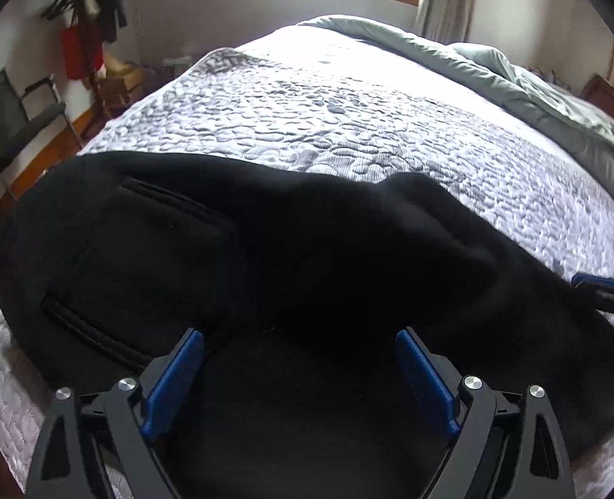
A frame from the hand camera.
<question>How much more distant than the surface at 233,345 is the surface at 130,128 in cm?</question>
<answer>It's 15.5 cm farther away.</answer>
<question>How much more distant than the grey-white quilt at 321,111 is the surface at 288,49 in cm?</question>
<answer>It's 33.8 cm farther away.</answer>
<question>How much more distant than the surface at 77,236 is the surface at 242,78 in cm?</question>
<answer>It's 28.5 cm farther away.</answer>
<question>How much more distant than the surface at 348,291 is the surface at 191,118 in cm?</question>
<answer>It's 15.3 cm farther away.</answer>
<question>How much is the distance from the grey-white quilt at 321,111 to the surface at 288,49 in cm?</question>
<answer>Around 57.5 cm, point to point.</answer>
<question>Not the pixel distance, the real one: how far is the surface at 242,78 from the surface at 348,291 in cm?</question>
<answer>The distance is about 45.4 cm.</answer>
